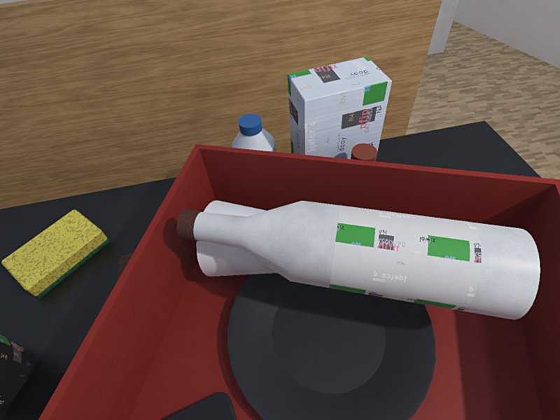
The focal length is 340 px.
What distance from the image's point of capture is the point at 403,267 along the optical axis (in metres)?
0.27

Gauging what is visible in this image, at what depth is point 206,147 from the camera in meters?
0.41

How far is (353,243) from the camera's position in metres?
0.27

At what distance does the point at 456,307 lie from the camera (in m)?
0.28

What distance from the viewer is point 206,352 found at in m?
0.37

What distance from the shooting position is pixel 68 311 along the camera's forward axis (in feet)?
1.37

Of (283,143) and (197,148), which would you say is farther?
(283,143)

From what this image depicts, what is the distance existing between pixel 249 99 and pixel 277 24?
0.532 ft

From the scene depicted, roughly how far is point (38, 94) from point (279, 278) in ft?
1.98

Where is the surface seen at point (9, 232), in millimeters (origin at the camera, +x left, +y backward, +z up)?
(403, -505, -33)

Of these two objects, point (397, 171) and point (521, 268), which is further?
point (397, 171)

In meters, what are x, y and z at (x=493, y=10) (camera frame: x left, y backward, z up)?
(-1.387, -2.206, 1.301)

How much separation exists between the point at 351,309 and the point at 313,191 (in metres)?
0.15

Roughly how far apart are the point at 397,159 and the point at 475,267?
12.63 inches

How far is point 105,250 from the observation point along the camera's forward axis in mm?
472

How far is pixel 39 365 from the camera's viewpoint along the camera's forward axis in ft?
1.24

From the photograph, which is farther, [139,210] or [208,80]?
[208,80]
